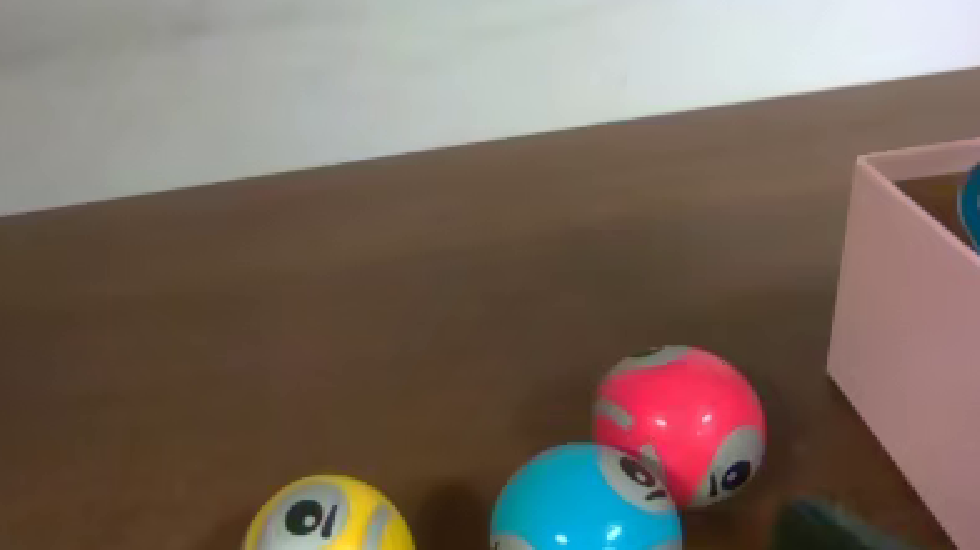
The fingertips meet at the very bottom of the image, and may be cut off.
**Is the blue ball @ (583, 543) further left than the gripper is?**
no

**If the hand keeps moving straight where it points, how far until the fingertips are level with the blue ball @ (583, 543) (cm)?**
The blue ball @ (583, 543): 10.2 centimeters.

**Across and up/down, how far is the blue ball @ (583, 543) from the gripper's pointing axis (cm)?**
Shift 5.6 centimeters to the right and 10.4 centimeters down.

